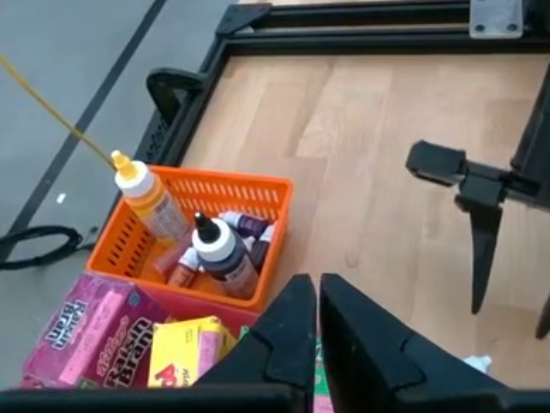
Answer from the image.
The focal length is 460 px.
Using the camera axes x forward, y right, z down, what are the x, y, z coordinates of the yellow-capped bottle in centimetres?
(36.5, -9.7, -1.0)
